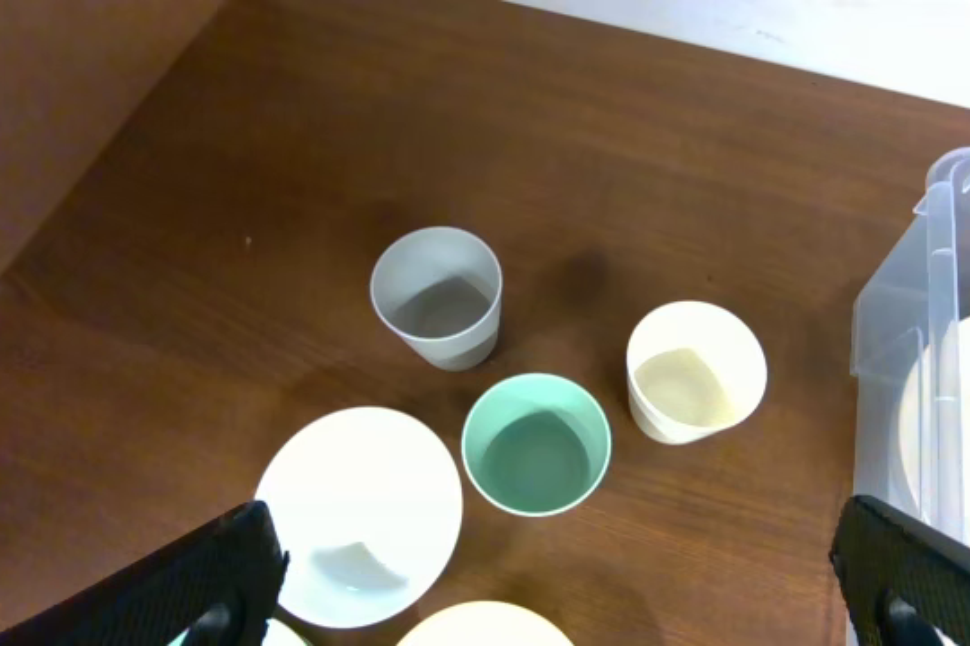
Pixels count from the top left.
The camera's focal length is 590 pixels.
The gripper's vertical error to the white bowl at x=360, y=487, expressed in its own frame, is 18.8 cm down.
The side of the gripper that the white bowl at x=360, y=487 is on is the left.
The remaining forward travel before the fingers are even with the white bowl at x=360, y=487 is 22.1 cm.
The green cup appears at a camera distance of 38.3 cm.
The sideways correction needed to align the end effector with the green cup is 1.8 cm to the left.
